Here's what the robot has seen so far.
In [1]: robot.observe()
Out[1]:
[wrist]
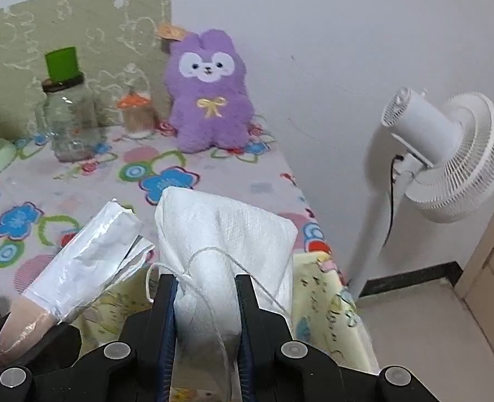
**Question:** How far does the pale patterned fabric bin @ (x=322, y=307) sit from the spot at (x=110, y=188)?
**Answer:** About 35.0 centimetres

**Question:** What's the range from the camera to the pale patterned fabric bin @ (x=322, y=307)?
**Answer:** About 21.0 centimetres

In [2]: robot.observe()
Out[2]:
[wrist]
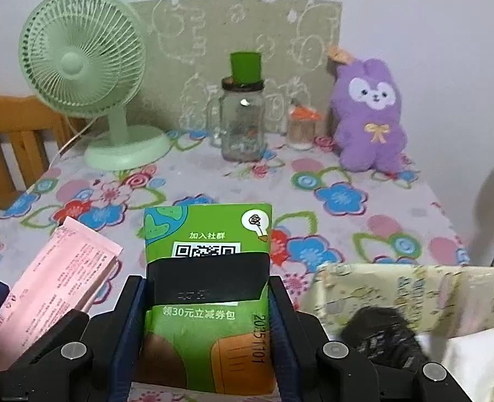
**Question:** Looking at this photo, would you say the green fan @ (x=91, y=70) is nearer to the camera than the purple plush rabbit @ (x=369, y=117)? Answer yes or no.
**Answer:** Yes

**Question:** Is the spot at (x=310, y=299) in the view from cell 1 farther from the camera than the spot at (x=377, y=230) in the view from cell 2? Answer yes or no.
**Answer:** No

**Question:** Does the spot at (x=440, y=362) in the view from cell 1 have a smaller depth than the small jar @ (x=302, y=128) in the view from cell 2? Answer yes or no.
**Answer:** No

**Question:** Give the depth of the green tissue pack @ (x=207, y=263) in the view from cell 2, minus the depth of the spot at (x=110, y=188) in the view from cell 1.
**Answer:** -33.6 centimetres

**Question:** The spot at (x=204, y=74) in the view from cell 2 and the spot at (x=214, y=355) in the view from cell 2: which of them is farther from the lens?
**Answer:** The spot at (x=204, y=74) in the view from cell 2

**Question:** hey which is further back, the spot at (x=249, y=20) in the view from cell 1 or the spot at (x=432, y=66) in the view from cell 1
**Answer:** The spot at (x=432, y=66) in the view from cell 1

